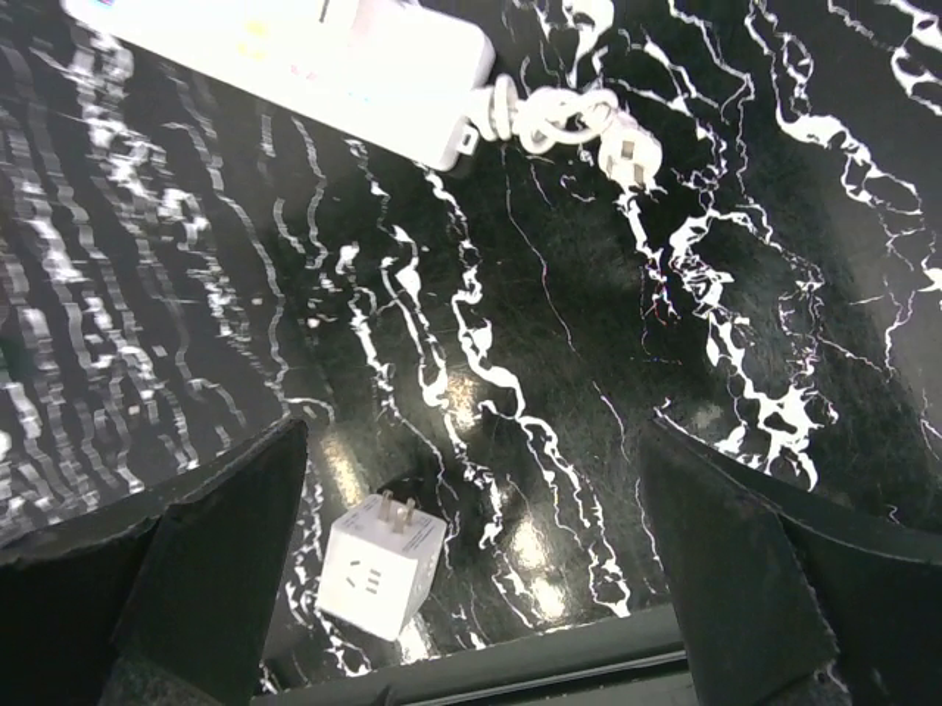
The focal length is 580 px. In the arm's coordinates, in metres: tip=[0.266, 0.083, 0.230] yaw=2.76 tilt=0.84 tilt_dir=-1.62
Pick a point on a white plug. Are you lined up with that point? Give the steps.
White plug: at (384, 544)
Spot straight below the gripper: (593, 360)
Offset right in the image ≈ -0.115 m
Offset up in the image ≈ -0.111 m
Image right, in the arm's axes = (cos(yaw), sin(yaw)) = (cos(2.76), sin(2.76)) = (-0.928, 0.372)
Image up, in the arm's axes = (-sin(yaw), cos(yaw)) = (-0.372, -0.928)
Move = offset right × image right + offset up × image up = -0.115 × (-0.928, 0.372) + (-0.111) × (-0.372, -0.928) = (0.148, 0.060) m
Goal = tip + move = (0.266, 0.083) + (0.148, 0.060) = (0.414, 0.143) m
Distance to move = √(0.148² + 0.060²) = 0.160 m
Lined up (within 0.02 m)? 0.160 ≥ 0.02, so no
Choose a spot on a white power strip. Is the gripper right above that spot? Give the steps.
White power strip: at (387, 72)
Spot straight below the gripper: (593, 360)
Offset right in the image ≈ -0.114 m
Offset up in the image ≈ 0.169 m
Image right, in the arm's axes = (cos(yaw), sin(yaw)) = (cos(2.76), sin(2.76)) = (-0.928, 0.372)
Image up, in the arm's axes = (-sin(yaw), cos(yaw)) = (-0.372, -0.928)
Move = offset right × image right + offset up × image up = -0.114 × (-0.928, 0.372) + 0.169 × (-0.372, -0.928) = (0.043, -0.199) m
Goal = tip + move = (0.266, 0.083) + (0.043, -0.199) = (0.309, -0.116) m
Distance to move = √(0.043² + (-0.199)²) = 0.204 m
Lined up (within 0.02 m)? 0.204 ≥ 0.02, so no
